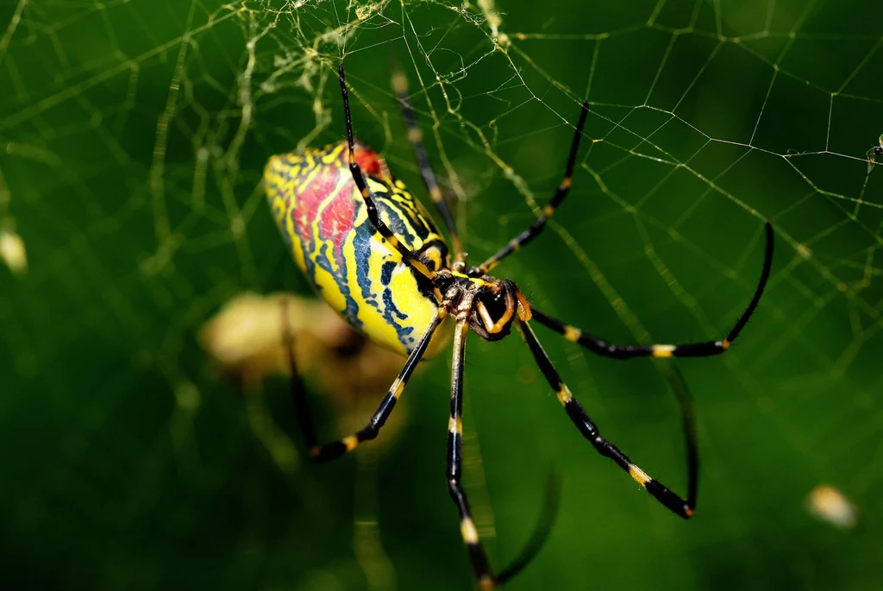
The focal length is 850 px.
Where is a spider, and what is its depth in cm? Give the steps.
Location: (430, 290)
Edge pixels: (274, 155), (691, 516)
Apparent size = sqrt((691 - 274)**2 + (516 - 155)**2) = 552 px
Real size ~ 4.6 cm
Distance from the camera = focal length * real size / apparent size = 850 * 4.6 / 552 = 7.1 cm
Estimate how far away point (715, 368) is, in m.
0.087
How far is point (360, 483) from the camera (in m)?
0.091
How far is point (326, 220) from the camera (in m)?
0.067
